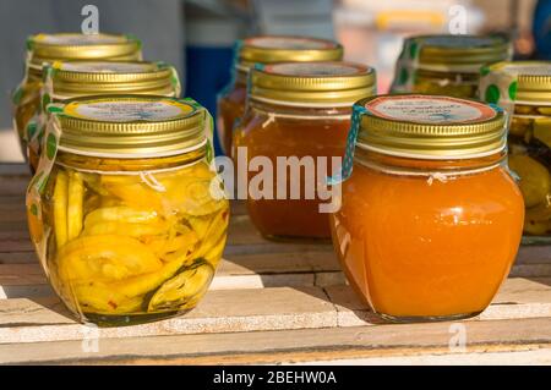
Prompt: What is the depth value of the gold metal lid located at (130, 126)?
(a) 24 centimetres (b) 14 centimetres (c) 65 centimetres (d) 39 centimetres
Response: (c)

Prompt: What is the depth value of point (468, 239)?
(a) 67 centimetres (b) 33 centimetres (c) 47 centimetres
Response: (a)

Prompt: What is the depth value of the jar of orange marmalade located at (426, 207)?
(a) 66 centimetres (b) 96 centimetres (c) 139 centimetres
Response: (a)

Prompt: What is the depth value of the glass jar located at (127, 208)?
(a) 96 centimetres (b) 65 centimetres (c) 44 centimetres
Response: (b)

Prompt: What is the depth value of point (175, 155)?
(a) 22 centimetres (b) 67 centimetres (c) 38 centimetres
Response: (b)

